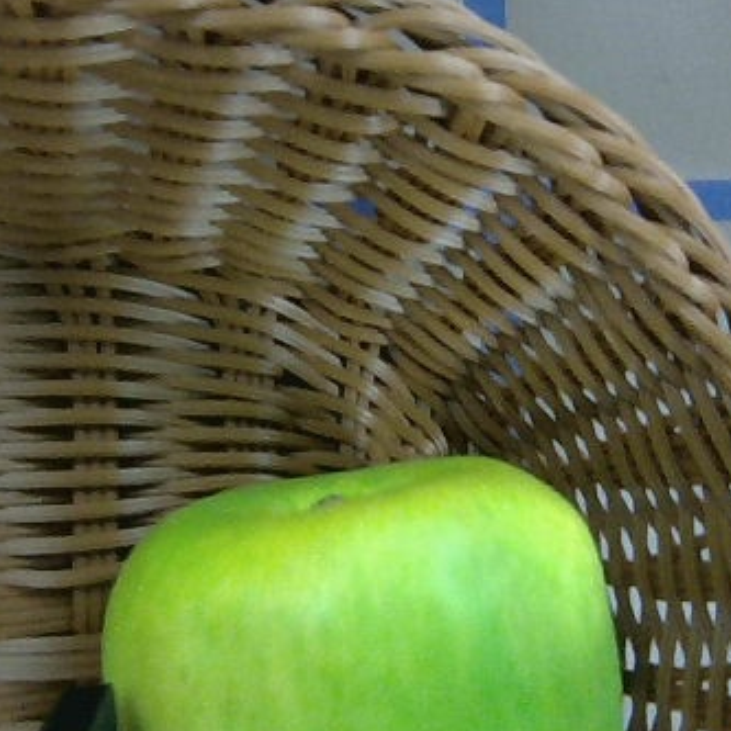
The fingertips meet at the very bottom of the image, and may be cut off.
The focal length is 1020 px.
### In the image from the wrist camera, what shift lines the gripper up on the apple at pixel column 365, row 661? Answer in a sentence.
Shift it 9 millimeters left and 11 millimeters up.

